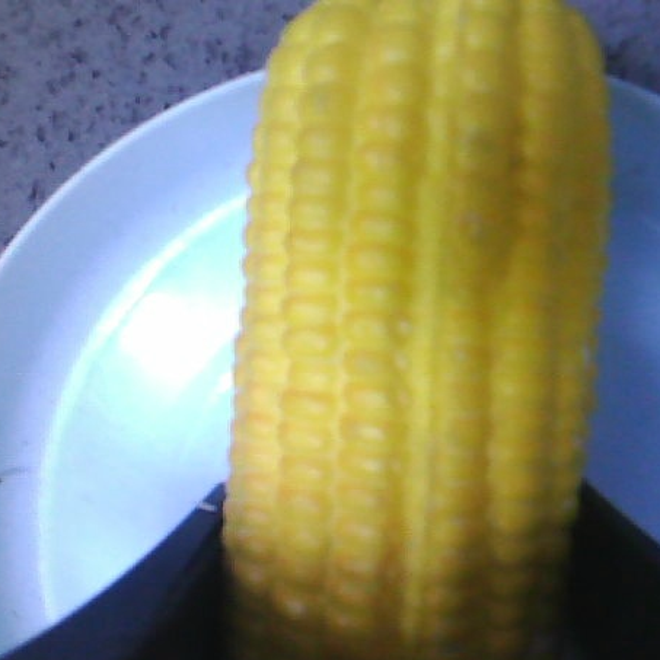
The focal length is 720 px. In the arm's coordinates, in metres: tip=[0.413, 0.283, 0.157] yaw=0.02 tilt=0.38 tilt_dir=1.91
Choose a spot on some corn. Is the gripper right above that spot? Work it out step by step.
Corn: pixel (429, 171)
Spot straight below the gripper: (402, 529)
Offset right in the image ~ 0.008 m
Offset up in the image ~ 0.051 m
Image right, in the arm's axes = (cos(yaw), sin(yaw)) = (cos(0.02), sin(0.02)) = (1.000, 0.020)
Image up, in the arm's axes = (-sin(yaw), cos(yaw)) = (-0.020, 1.000)
Move = offset right * image right + offset up * image up = 0.008 * (1.000, 0.020) + 0.051 * (-0.020, 1.000) = (0.007, 0.051) m
Goal = tip + move = (0.413, 0.283) + (0.007, 0.051) = (0.420, 0.334) m
Length of the move = sqrt(0.007**2 + 0.051**2) = 0.051 m
Lined up (within 0.02 m)? 0.051 >= 0.02, so no
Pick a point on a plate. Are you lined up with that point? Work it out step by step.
Plate: pixel (76, 426)
Spot straight below the gripper: (402, 529)
Offset right in the image ~ -0.067 m
Offset up in the image ~ 0.015 m
Image right, in the arm's axes = (cos(yaw), sin(yaw)) = (cos(0.02), sin(0.02)) = (1.000, 0.020)
Image up, in the arm's axes = (-sin(yaw), cos(yaw)) = (-0.020, 1.000)
Move = offset right * image right + offset up * image up = -0.067 * (1.000, 0.020) + 0.015 * (-0.020, 1.000) = (-0.067, 0.014) m
Goal = tip + move = (0.413, 0.283) + (-0.067, 0.014) = (0.346, 0.297) m
Length of the move = sqrt((-0.067)**2 + 0.014**2) = 0.068 m
Lined up (within 0.02 m)? 0.068 >= 0.02, so no
